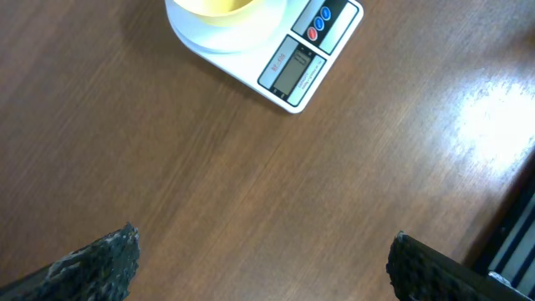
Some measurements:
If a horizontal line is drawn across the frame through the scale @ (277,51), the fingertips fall below it.
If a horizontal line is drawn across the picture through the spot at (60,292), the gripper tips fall above it.
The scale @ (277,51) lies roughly 10.4 in from the fingertips.
